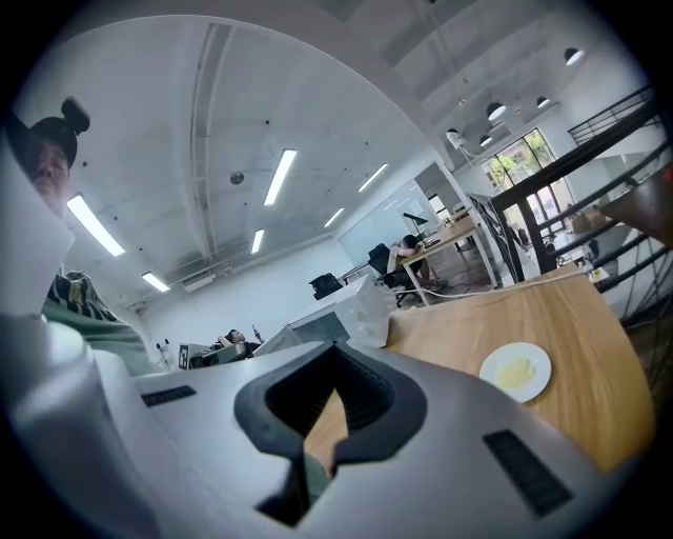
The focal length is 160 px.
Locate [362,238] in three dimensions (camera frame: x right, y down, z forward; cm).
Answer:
(102.7, -115.5, 651.8)

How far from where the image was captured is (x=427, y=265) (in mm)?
2261

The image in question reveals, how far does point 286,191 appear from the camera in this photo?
13.196ft

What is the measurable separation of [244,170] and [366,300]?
330.8 cm

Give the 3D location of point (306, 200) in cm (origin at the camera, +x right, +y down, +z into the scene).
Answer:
(-105.9, -223.8, 514.9)

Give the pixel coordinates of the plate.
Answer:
[515, 370]

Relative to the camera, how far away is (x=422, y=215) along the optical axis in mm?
4762

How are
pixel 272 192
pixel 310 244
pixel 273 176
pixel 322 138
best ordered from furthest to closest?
pixel 310 244
pixel 322 138
pixel 272 192
pixel 273 176

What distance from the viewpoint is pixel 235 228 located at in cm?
404.8

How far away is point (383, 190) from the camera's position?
5315 mm

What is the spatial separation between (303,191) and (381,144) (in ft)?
9.319

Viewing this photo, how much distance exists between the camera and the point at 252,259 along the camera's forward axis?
5022 millimetres

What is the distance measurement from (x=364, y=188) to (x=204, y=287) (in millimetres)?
6544

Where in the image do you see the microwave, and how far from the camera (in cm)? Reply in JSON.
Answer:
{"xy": [347, 312], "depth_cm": 60.7}

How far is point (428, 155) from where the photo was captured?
12.829 feet

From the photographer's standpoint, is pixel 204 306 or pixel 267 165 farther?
pixel 204 306

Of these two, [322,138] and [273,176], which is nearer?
[273,176]

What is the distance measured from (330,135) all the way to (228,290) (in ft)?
16.926

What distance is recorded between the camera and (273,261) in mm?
5569
